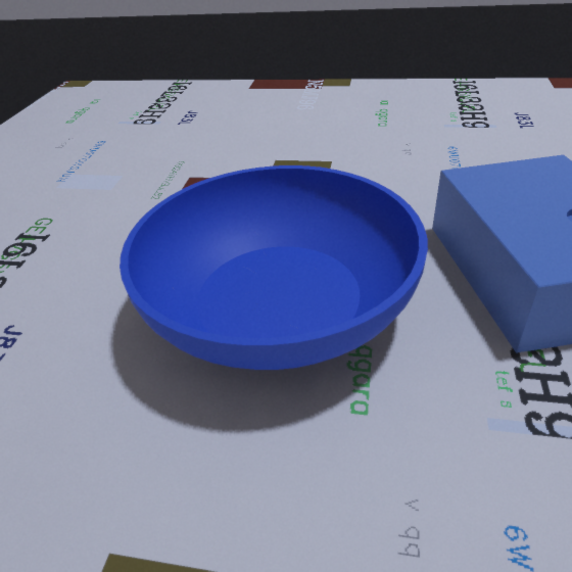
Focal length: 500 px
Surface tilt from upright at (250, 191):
18°
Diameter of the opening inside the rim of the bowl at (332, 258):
5.6 inches
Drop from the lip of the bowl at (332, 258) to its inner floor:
1.5 inches
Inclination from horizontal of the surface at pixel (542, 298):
90°
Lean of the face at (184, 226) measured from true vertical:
28°
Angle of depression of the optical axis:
40°
